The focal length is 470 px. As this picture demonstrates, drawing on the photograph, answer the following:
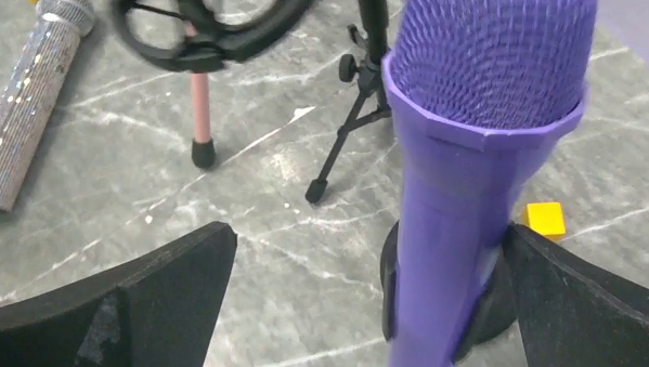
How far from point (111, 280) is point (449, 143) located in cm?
7.5

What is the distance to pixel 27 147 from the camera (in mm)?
457

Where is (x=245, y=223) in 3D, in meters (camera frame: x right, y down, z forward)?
(-0.065, 0.034, 0.411)

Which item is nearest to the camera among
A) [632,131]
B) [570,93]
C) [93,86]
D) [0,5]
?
[570,93]

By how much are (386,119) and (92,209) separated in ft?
0.895

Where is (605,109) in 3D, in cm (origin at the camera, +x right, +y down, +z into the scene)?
(24.9, -6.5, 38.7)

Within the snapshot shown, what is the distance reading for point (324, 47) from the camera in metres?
0.467

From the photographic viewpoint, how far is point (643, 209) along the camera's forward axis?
349 millimetres

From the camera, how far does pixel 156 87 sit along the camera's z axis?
0.484 meters

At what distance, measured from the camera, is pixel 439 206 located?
119 mm

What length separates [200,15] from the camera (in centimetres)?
18.9

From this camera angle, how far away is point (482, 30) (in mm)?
92

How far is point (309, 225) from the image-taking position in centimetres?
39.9

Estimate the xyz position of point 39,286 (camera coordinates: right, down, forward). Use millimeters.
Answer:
(-236, 86, 424)

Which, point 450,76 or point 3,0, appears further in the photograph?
point 3,0

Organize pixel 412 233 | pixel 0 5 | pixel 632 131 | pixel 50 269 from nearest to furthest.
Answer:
pixel 412 233 → pixel 632 131 → pixel 50 269 → pixel 0 5

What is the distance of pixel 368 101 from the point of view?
1.424ft

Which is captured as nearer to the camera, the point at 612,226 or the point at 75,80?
the point at 612,226

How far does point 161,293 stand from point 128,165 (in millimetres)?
374

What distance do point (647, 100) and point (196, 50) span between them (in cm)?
38.8

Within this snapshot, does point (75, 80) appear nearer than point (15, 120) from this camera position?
No

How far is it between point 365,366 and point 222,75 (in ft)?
0.991

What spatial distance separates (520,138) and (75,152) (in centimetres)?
46.5
